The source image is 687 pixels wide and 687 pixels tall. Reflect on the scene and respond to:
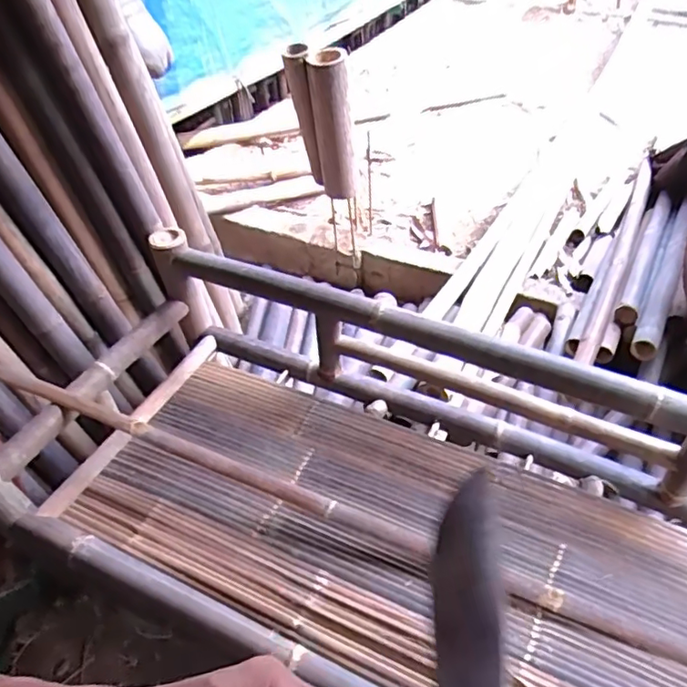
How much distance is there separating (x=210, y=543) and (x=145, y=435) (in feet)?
0.869

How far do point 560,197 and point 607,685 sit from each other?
177.8cm

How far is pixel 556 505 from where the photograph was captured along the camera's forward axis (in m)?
1.127

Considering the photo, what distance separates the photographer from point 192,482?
123.4 centimetres

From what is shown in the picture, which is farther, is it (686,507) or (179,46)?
(179,46)

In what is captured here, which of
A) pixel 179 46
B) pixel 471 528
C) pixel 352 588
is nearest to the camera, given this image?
pixel 471 528

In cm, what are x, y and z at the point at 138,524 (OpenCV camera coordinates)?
(-42.0, 37.6, 118.7)

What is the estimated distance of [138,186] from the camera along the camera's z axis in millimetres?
1456

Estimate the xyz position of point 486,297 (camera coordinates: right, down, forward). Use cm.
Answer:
(46.5, -14.5, 184.1)

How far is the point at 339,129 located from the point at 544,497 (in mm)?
1138

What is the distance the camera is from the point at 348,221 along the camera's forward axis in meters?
2.225

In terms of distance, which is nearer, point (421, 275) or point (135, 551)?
point (135, 551)

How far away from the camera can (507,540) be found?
1070 mm

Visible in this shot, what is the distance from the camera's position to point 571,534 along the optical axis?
107.2 cm

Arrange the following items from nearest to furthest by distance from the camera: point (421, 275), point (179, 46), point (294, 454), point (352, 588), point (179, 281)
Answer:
point (352, 588) → point (294, 454) → point (179, 281) → point (421, 275) → point (179, 46)

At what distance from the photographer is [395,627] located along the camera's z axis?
0.980m

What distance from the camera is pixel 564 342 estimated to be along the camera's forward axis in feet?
5.182

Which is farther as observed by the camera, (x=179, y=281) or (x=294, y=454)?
(x=179, y=281)

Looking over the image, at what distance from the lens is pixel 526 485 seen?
3.851 ft

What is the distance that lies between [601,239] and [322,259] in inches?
38.59

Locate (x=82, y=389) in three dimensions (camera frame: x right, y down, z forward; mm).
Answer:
(-558, 104, 1271)

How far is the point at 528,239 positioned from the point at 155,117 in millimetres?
1239

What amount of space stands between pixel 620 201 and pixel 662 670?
1712 millimetres
